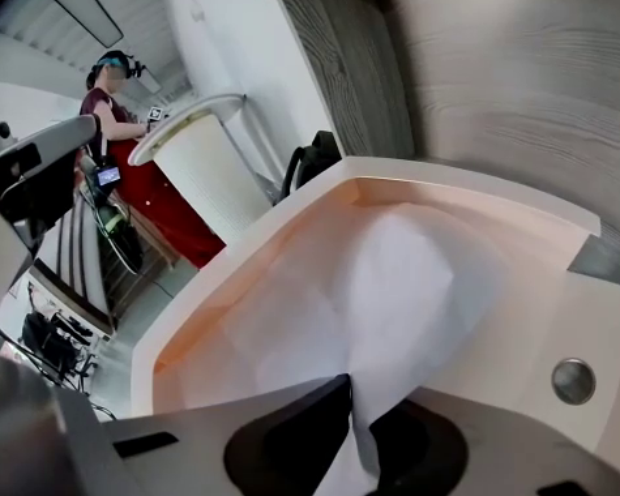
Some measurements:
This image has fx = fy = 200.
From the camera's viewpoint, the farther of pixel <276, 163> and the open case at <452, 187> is pixel <276, 163>.
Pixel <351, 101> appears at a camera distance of 229 mm.
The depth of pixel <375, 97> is 234 mm.
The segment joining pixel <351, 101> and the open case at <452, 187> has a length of 195 mm.
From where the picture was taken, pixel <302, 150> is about 498 mm away.
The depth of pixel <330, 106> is 225 mm.
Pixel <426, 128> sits 252 mm from the camera.
